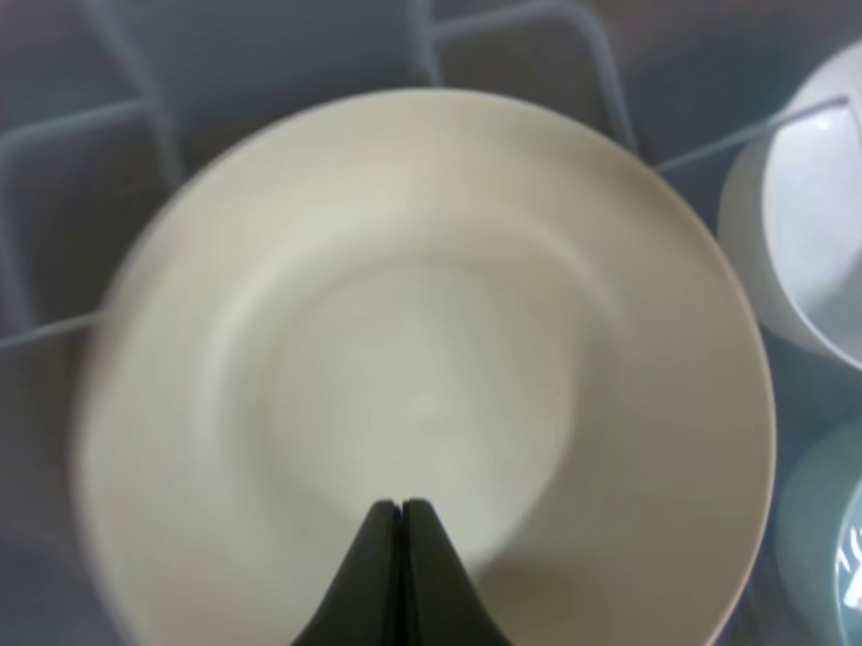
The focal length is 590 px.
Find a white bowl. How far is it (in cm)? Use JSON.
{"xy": [428, 313], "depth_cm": 21.0}
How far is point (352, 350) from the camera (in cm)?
20.8
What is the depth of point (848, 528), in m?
0.188
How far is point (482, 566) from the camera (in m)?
0.204
